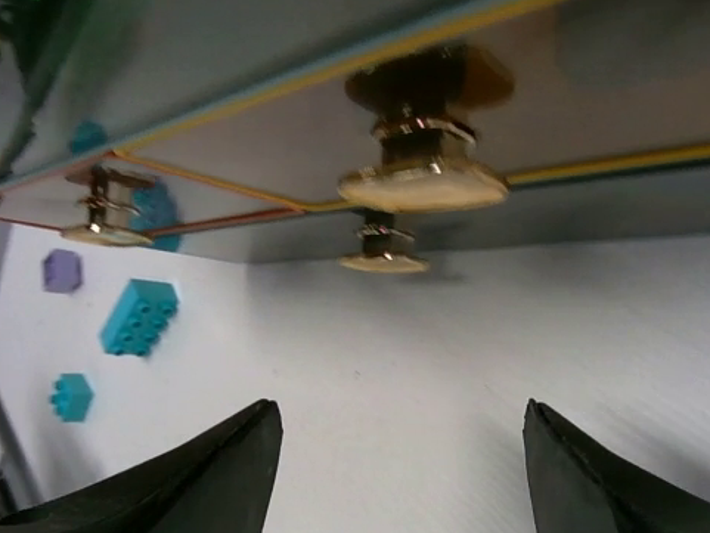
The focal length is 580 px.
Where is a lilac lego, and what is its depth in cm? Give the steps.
Location: (61, 266)
Edge pixels: (62, 250), (62, 293)
Span in pixels = 293 - 250 = 43 px
Physical span ≈ 4.0 cm
Distance = focal length * physical span / span in pixels = 580 * 4.0 / 43 = 54.0 cm
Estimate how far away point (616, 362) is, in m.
0.224
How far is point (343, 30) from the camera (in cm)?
9.2
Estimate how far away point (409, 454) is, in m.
0.286
